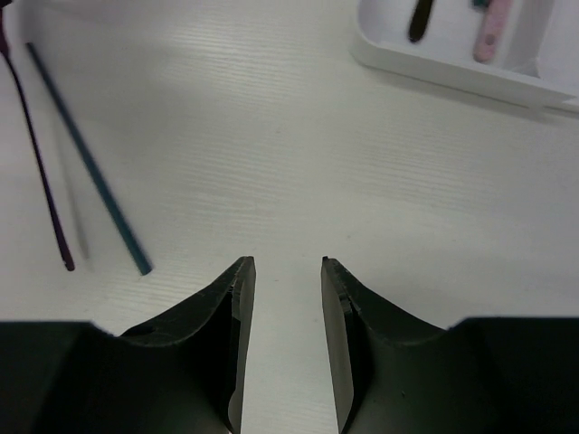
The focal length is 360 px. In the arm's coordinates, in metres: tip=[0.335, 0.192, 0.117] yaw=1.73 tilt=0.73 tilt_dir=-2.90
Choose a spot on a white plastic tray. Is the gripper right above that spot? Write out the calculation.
White plastic tray: pixel (534, 70)
Going straight down, the gripper lands at: (299, 225)
Error right in the picture ≈ 0.146 m
Error up in the picture ≈ 0.100 m
Picture right, in the arm's axes = (cos(yaw), sin(yaw)) = (cos(1.73), sin(1.73)) = (-0.159, 0.987)
Picture up, in the arm's axes = (-sin(yaw), cos(yaw)) = (-0.987, -0.159)
Move = error right × picture right + error up × picture up = 0.146 × (-0.159, 0.987) + 0.100 × (-0.987, -0.159) = (-0.122, 0.128) m
Target = tip + move = (0.335, 0.192) + (-0.122, 0.128) = (0.213, 0.320) m
Length of the move = √((-0.122)² + 0.128²) = 0.177 m
Lined up (within 0.02 m)? 0.177 ≥ 0.02, so no
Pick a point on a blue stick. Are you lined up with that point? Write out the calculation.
Blue stick: pixel (139, 258)
Going straight down, the gripper lands at: (299, 225)
Error right in the picture ≈ -0.121 m
Error up in the picture ≈ -0.025 m
Picture right, in the arm's axes = (cos(yaw), sin(yaw)) = (cos(1.73), sin(1.73)) = (-0.159, 0.987)
Picture up, in the arm's axes = (-sin(yaw), cos(yaw)) = (-0.987, -0.159)
Move = error right × picture right + error up × picture up = -0.121 × (-0.159, 0.987) + (-0.025) × (-0.987, -0.159) = (0.044, -0.115) m
Target = tip + move = (0.335, 0.192) + (0.044, -0.115) = (0.379, 0.077) m
Length of the move = √(0.044² + (-0.115)²) = 0.123 m
Lined up (within 0.02 m)? 0.123 ≥ 0.02, so no
